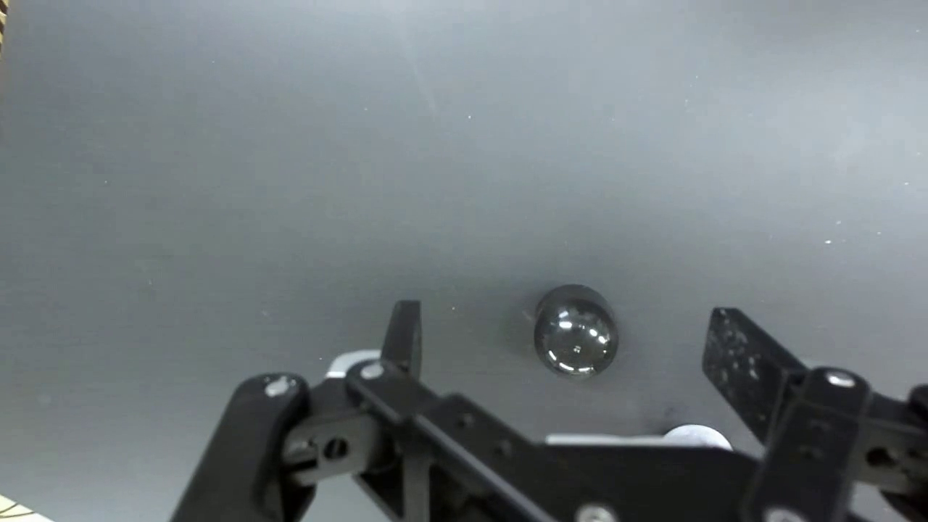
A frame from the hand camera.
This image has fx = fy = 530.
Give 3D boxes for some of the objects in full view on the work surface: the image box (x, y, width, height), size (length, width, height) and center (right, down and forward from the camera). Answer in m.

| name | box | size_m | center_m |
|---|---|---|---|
| black glossy ball | [534, 285, 85, 93] | [0.050, 0.047, 0.047] | [0.071, 0.042, 0.343] |

